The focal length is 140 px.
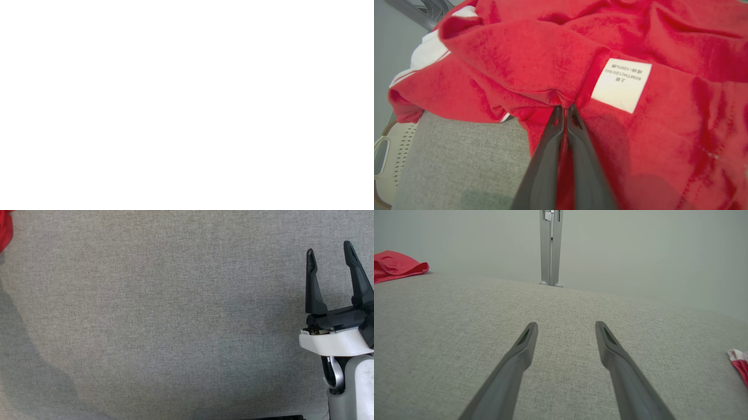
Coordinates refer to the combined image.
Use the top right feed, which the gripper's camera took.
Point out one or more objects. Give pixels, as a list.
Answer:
- white care label [620,84]
- garment [538,58]

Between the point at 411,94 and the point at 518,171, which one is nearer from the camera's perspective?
the point at 518,171

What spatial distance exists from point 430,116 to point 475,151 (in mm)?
65

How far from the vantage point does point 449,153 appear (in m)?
0.110

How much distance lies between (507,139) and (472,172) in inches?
1.39

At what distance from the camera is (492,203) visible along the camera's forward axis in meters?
0.093

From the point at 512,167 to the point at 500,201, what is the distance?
0.074 ft

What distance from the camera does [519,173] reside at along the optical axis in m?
0.095

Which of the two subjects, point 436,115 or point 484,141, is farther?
point 436,115

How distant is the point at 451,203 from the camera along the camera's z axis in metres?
0.098

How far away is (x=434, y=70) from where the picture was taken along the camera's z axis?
0.120 metres

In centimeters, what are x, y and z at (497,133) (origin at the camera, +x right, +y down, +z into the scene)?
(-4.7, 2.5, 10.6)

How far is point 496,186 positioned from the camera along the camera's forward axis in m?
0.095

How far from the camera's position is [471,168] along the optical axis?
10.2cm

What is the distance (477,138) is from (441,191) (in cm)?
4.8

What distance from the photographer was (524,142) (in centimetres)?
10.0

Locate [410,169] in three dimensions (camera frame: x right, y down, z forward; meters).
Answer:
(-0.132, 0.062, 0.117)
